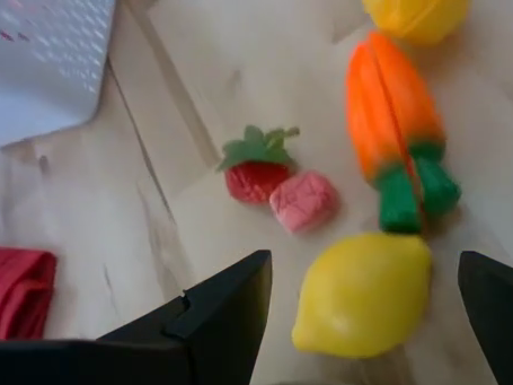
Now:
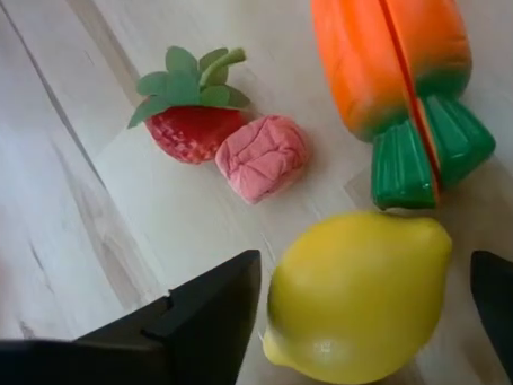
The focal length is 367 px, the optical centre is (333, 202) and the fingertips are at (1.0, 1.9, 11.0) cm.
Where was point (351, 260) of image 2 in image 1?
[364, 262]
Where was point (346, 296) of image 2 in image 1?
[359, 286]
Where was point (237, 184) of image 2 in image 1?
[283, 217]
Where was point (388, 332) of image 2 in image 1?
[386, 314]
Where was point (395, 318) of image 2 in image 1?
[391, 305]
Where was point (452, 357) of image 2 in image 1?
[436, 355]
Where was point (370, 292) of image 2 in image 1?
[375, 285]
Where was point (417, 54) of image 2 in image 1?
[409, 131]
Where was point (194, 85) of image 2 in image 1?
[262, 149]
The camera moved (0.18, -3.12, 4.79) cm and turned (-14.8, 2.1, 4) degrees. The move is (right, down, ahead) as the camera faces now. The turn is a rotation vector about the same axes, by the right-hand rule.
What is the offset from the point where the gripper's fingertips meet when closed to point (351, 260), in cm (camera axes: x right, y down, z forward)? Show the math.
Same point in image 1: (364, 262)
Lens distortion: small
Corrected for the turn = (364, 262) rotated by (14.8, -2.1, -4) degrees = (351, 165)
Parallax in y = 165 − 260 = -95 px
Pixels from centre = 165 − 202 = -37 px
Depth = (focal length × move down − pixels from centre × move ahead) ÷ parallax = (367 × (-3.12) − (-37) × 4.79) ÷ (-95) = (-1145.04 − (-177.23)) ÷ (-95) = -967.81 ÷ (-95) = 10.2 cm
Right of the camera = (x − centre x) × depth ÷ focal length = (351 − 333) × 10.2 ÷ 367 = 0.5 cm
Down from the camera = (y − centre y) × depth ÷ focal length = (260 − 202) × 10.2 ÷ 367 = 1.6 cm
Offset = (right, down, depth) − fingertips = (0.5, 1.6, 10.2) − (1.0, 1.9, 11.0) = (-0.5, -0.3, -0.8) cm
Would the fingertips close on that exact spot? yes
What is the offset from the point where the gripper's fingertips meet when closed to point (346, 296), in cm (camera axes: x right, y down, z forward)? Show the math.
Same point in image 1: (359, 286)
Lens distortion: small
Corrected for the turn = (359, 286) rotated by (14.8, -2.1, -4) degrees = (347, 188)
Parallax in y = 188 − 296 = -108 px
Pixels from centre = 188 − 202 = -14 px
Depth = (focal length × move down − pixels from centre × move ahead) ÷ parallax = (367 × (-3.12) − (-14) × 4.79) ÷ (-108) = (-1145.04 − (-67.06)) ÷ (-108) = -1077.98 ÷ (-108) = 10.0 cm
Right of the camera = (x − centre x) × depth ÷ focal length = (346 − 333) × 10.0 ÷ 367 = 0.4 cm
Down from the camera = (y − centre y) × depth ÷ focal length = (296 − 202) × 10.0 ÷ 367 = 2.6 cm
Offset = (right, down, depth) − fingertips = (0.4, 2.6, 10.0) − (1.0, 1.9, 11.0) = (-0.6, 0.7, -1.0) cm
Would the fingertips close on that exact spot? yes
